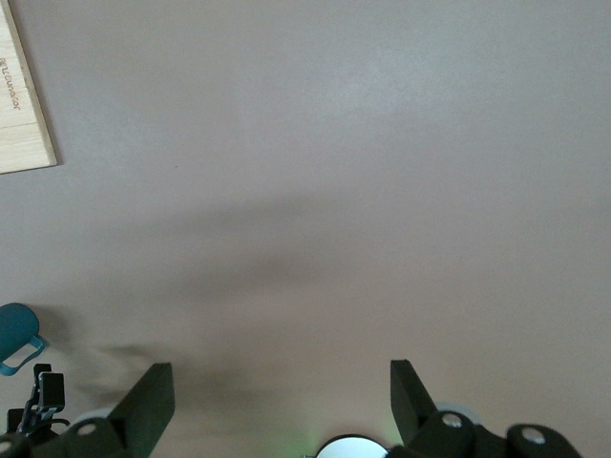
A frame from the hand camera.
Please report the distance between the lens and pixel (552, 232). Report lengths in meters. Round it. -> Measured from the camera, pixel (552, 232) is 0.56 m away.
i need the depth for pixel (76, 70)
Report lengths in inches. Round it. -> Along the camera's viewing axis, pixel (76, 70) is 21 in out.
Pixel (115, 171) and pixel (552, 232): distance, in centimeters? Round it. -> The distance separating pixel (115, 171) and pixel (552, 232) is roughly 68 cm.
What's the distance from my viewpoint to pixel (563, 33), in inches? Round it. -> The distance between the lens and pixel (563, 33) is 19 in.
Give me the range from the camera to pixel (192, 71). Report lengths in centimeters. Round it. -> Along the camera's viewing axis, pixel (192, 71) is 53 cm out.
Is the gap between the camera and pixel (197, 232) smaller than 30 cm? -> No.
